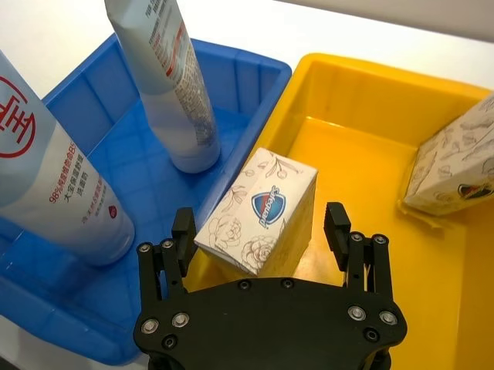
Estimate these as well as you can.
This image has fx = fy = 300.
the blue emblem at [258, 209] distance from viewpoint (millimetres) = 129
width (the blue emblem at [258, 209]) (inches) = 0.6
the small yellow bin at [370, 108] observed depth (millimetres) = 264
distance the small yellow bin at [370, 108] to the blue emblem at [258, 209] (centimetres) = 18.6
